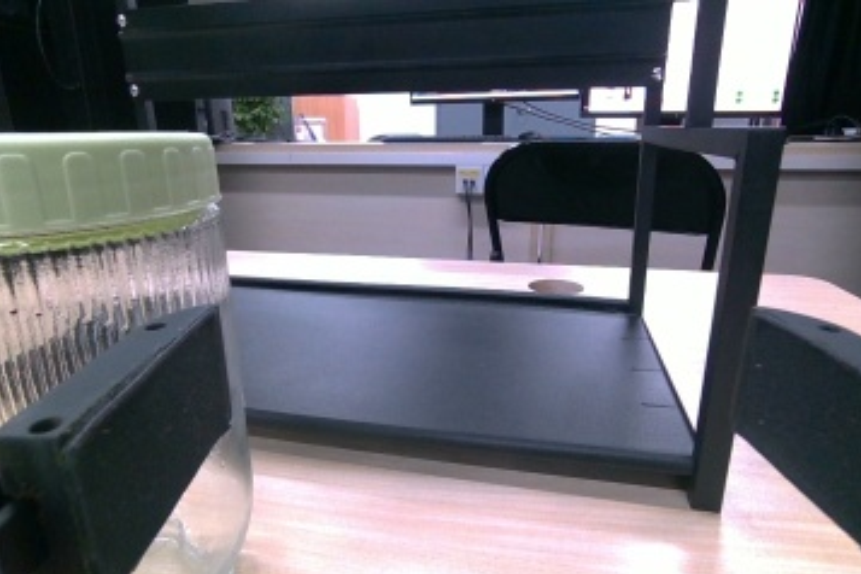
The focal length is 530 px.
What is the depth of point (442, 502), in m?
0.20
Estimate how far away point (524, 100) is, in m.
1.82
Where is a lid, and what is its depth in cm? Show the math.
Pixel: (10, 184)
Opposite edges: (69, 133), (69, 230)
Span in pixels = 230 - 133 = 97 px
Actual span: about 1.7 cm
Depth = focal length * actual span / span in pixels = 530 * 1.7 / 97 = 9.3 cm
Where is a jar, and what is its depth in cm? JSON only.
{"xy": [71, 232], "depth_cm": 9.6}
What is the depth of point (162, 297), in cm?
11.3
